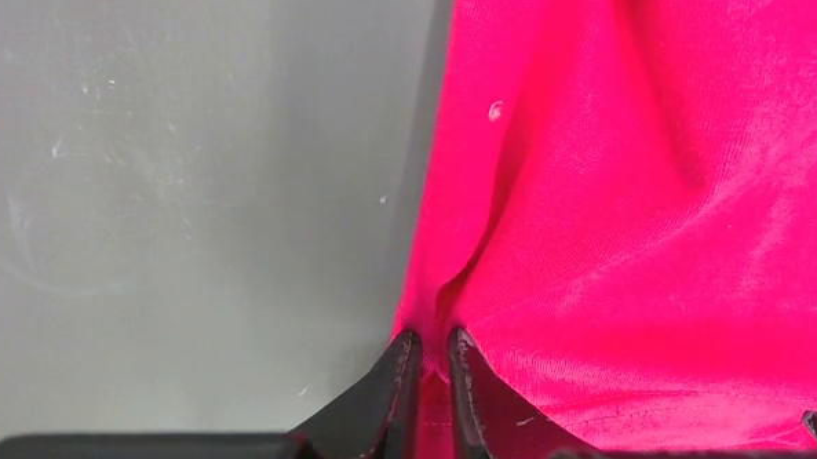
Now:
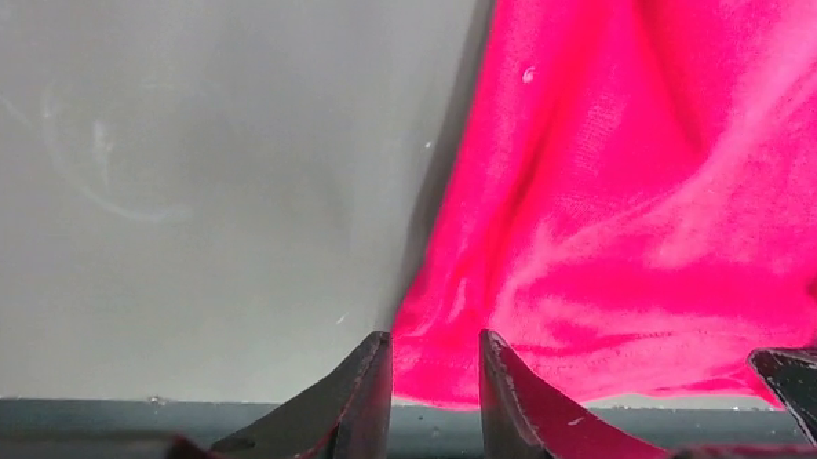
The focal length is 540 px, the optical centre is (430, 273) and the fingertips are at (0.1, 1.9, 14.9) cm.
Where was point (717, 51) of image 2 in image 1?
[726, 73]
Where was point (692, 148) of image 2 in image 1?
[694, 197]
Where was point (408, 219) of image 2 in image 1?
[367, 284]
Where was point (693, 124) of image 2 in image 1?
[696, 168]
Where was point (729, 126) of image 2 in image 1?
[744, 168]
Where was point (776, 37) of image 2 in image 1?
[810, 52]
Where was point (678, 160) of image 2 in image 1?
[681, 209]
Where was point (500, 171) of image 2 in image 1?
[464, 221]
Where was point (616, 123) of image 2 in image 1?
[600, 165]
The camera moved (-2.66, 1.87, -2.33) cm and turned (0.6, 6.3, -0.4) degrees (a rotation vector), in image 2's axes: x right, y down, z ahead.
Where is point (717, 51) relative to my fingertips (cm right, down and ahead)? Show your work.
Same point in image 1: (726, 73)
Lens distortion: small
With the camera's turn undone = (726, 73) rotated by (-0.6, -6.3, 0.4) degrees = (653, 91)
Parallax in x = 653 - 717 = -64 px
Pixels from centre = 653 - 430 = 223 px
Depth = (focal length · move right - pixels from centre · move ahead) / parallax = (540 · (-2.66) - 223 · (-2.33)) / (-64) = (-1436.4 - (-519.59)) / (-64) = -916.81 / (-64) = 14.3 cm
Right of the camera ≈ 7.7 cm
Down from the camera ≈ -6.0 cm
Offset = (right, down, depth) - fingertips = (7.7, -6.0, 14.3) - (0.1, 1.9, 14.9) = (7.6, -7.9, -0.6) cm
Is that point where the fingertips would close? no
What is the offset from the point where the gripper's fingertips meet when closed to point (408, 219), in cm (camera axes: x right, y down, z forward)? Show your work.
Same point in image 1: (367, 284)
Lens distortion: small
With the camera's turn undone = (367, 284) rotated by (-0.6, -6.3, 0.4) degrees = (306, 289)
Parallax in x = 306 - 408 = -102 px
Pixels from centre = 306 - 430 = -124 px
Depth = (focal length · move right - pixels from centre · move ahead) / parallax = (540 · (-2.66) - (-124) · (-2.33)) / (-102) = (-1436.4 - 288.92) / (-102) = -1725.32 / (-102) = 16.9 cm
Right of the camera = (x - centre x) · depth / focal length = (408 - 430) · 16.9 / 540 = -0.7 cm
Down from the camera = (y - centre y) · depth / focal length = (219 - 273) · 16.9 / 540 = -1.7 cm
Offset = (right, down, depth) - fingertips = (-0.7, -1.7, 16.9) - (0.1, 1.9, 14.9) = (-0.8, -3.6, 2.0) cm
Is that point where the fingertips would close? no
